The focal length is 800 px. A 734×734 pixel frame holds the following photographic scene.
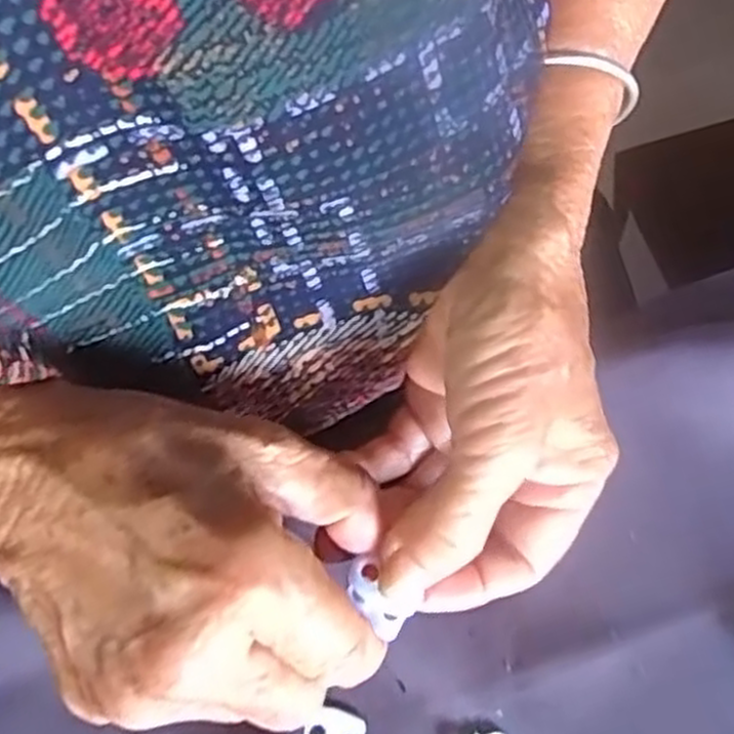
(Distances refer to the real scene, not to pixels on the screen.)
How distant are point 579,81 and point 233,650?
7.48 inches

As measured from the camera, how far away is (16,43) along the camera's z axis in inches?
6.22

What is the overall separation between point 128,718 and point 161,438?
6.6 centimetres

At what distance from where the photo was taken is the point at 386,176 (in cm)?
20.4

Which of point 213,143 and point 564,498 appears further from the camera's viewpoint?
point 564,498

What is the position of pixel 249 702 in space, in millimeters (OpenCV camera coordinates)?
(-28, 82, 213)

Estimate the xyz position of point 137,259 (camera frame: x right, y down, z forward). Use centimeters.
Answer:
(-6.0, -3.0, 21.9)

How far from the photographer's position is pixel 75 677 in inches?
8.43

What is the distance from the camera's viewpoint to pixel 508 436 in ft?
0.712

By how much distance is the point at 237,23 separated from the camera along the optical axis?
0.161m

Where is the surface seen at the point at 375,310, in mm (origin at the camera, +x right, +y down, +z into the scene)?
(3, -19, 250)

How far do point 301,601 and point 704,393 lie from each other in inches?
6.67

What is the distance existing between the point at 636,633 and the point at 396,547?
9.9cm

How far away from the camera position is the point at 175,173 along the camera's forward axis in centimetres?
19.6

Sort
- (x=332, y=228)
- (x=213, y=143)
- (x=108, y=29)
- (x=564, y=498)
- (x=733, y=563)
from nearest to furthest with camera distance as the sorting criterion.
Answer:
(x=108, y=29), (x=213, y=143), (x=332, y=228), (x=564, y=498), (x=733, y=563)

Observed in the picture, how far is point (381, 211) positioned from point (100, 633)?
0.124m

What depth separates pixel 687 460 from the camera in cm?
28.5

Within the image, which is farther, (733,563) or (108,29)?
(733,563)

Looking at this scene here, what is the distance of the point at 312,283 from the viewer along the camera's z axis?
0.780 ft

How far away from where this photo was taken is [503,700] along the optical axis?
26.5cm

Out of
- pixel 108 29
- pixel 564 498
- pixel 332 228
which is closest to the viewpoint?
pixel 108 29

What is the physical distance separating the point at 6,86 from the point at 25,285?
5.5cm
